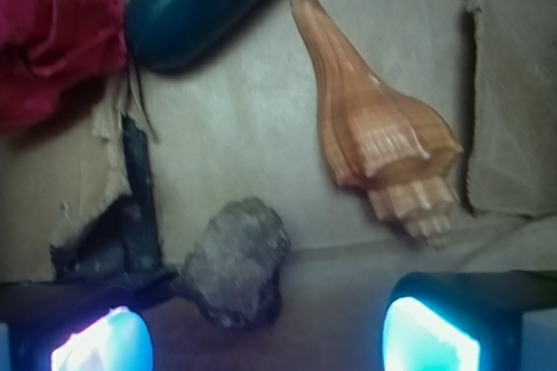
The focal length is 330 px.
Q: If the rock were moved halfway toward the tan spiral shell, would it then be right of the tan spiral shell in the camera's view?
1: yes
2: no
A: 2: no
Q: Is the rock's pixel column index in the image higher than the tan spiral shell's?
1: no
2: yes
A: 1: no
